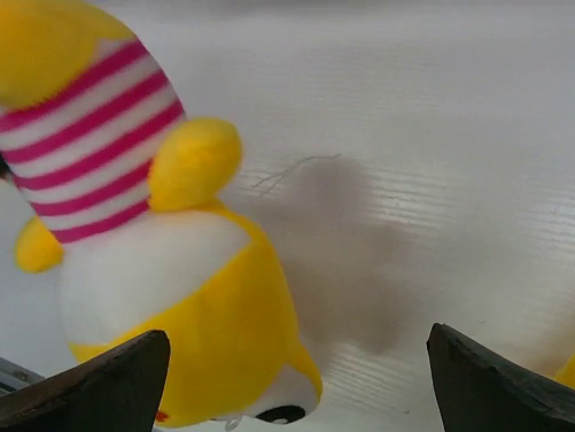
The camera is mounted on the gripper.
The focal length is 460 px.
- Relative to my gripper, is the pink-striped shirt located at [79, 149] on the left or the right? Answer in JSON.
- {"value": "left"}
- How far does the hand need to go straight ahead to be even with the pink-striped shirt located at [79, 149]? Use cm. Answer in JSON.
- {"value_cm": 5.3}
